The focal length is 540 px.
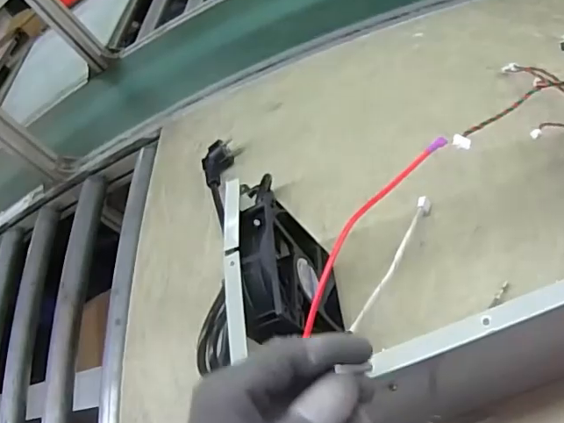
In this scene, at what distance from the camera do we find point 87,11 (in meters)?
1.622

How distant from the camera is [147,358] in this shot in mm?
632

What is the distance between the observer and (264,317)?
39.2 cm

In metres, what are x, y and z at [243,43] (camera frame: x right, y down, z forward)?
(-0.085, -0.317, 0.993)

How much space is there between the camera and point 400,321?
1.547 ft

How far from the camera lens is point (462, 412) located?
1.300 feet

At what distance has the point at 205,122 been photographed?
32.73 inches

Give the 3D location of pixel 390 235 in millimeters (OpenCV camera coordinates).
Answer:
(111, 24, 542)

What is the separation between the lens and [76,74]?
132.0 cm

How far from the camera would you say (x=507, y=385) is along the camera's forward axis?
379mm

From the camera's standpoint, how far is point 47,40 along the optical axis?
1.760 metres

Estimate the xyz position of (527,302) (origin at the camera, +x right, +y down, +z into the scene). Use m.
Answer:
(0.138, 0.050, 0.280)
